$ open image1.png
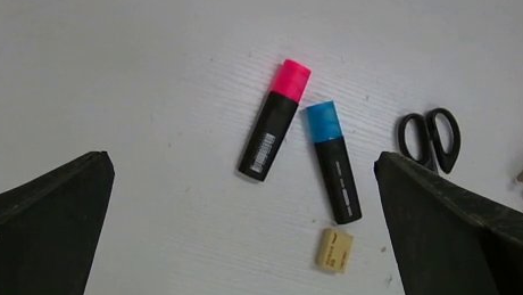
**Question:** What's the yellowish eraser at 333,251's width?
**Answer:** 26 mm

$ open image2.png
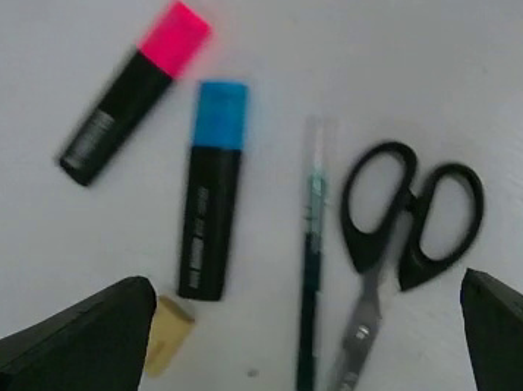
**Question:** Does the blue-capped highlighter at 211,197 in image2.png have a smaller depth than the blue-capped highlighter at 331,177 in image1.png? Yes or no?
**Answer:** Yes

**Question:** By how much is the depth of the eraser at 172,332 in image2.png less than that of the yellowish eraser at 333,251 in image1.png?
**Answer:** 95 mm

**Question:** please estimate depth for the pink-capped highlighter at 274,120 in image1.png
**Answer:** 368 mm

